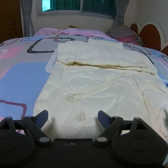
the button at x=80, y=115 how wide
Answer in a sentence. The real width of the button at x=80, y=115 is roughly 2.2 cm.
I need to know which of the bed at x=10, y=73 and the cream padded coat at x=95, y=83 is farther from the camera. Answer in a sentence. Between the cream padded coat at x=95, y=83 and the bed at x=10, y=73, the one that lies farther from the camera is the bed.
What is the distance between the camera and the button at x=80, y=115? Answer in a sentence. Measured from the camera, the button at x=80, y=115 is 19.5 cm away.
